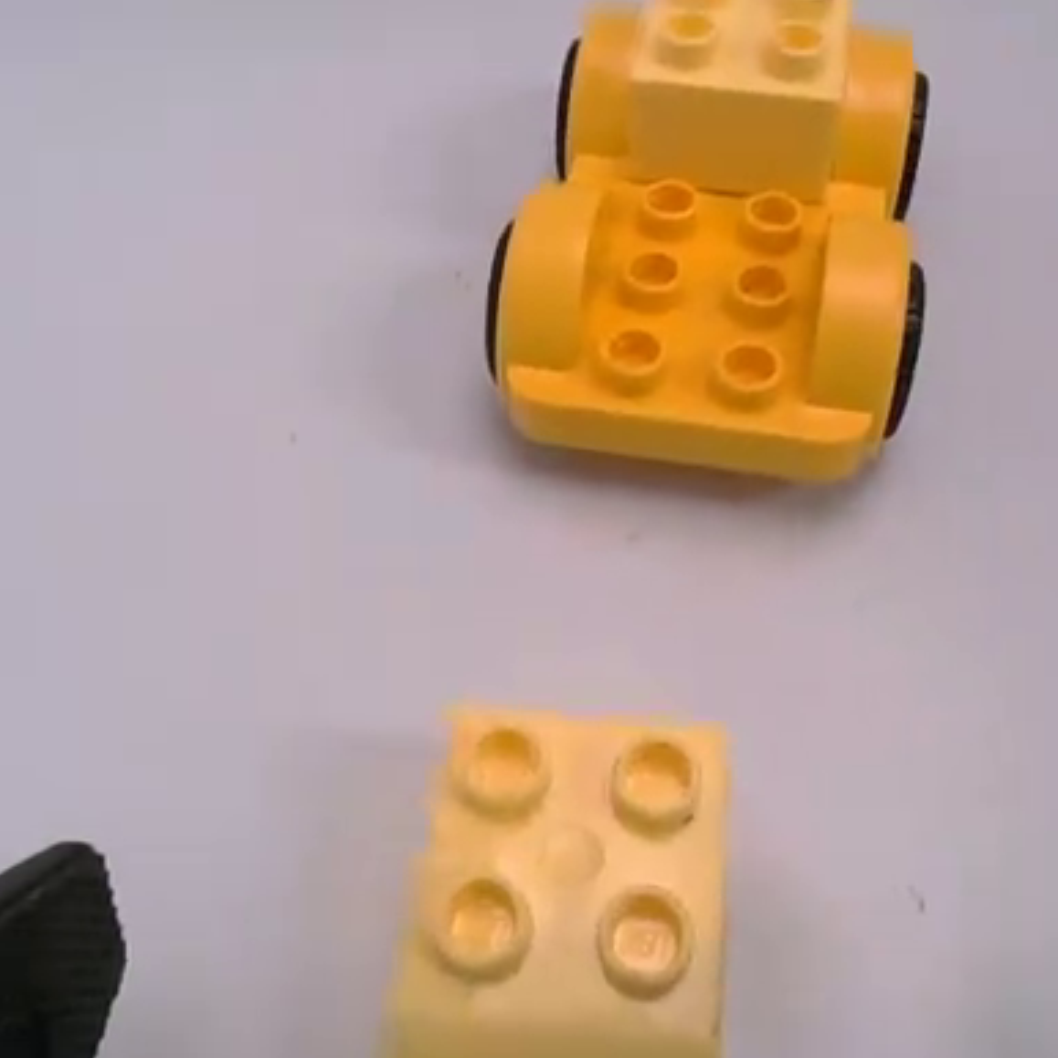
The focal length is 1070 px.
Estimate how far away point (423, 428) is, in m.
0.168
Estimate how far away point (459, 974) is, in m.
0.099
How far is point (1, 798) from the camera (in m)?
0.134
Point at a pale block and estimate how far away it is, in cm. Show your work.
Location: (568, 941)
Endpoints: (402, 933), (726, 944)
Size in pixels = √((726 − 402)² + (944 − 933)²) = 324 px
Actual size ≈ 3.1 cm
Distance = focal length × actual size / size in pixels = 1070 × 3.1 / 324 = 10.2 cm
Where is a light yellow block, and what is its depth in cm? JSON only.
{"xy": [744, 78], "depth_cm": 15.7}
